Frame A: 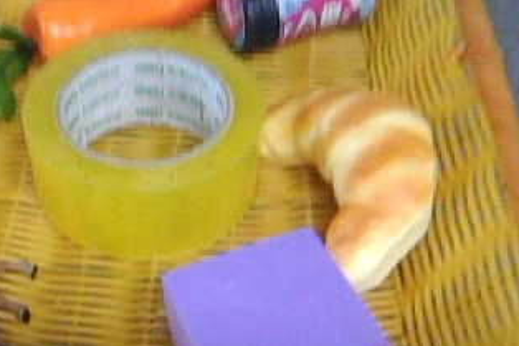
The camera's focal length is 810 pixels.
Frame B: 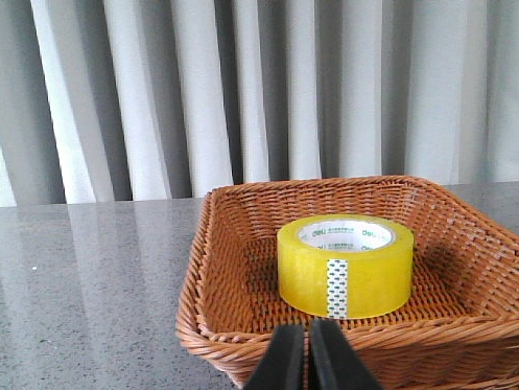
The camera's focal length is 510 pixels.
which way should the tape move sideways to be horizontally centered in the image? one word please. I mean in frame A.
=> right
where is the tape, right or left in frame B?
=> right
